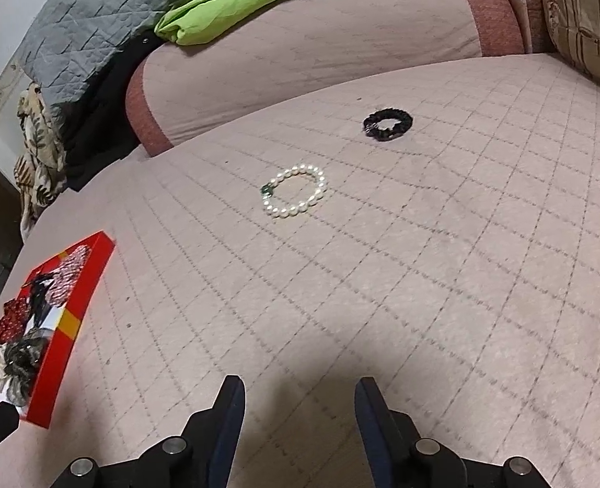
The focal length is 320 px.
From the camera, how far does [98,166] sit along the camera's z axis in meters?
0.683

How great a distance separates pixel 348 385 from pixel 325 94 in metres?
0.427

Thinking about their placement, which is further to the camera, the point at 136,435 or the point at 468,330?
the point at 136,435

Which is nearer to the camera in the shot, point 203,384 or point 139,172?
point 203,384

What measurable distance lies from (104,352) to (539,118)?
502 millimetres

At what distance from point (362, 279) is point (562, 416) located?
0.149 meters

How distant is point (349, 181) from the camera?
0.933 feet

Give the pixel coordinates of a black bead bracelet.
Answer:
[387,124]

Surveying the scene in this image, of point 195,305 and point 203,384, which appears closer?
point 203,384

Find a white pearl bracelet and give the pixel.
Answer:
(295, 191)

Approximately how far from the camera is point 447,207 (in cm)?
22.0

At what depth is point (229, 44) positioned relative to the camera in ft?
1.608

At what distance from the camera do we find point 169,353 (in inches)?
8.94

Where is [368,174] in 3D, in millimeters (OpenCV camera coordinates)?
(61, -63, 281)

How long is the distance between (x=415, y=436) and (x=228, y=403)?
6.0cm

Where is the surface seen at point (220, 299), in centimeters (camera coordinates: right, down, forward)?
(-6.3, 4.3, 24.6)

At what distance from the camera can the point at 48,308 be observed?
1.163ft

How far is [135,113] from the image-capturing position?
1.945 ft

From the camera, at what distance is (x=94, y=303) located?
0.324 metres
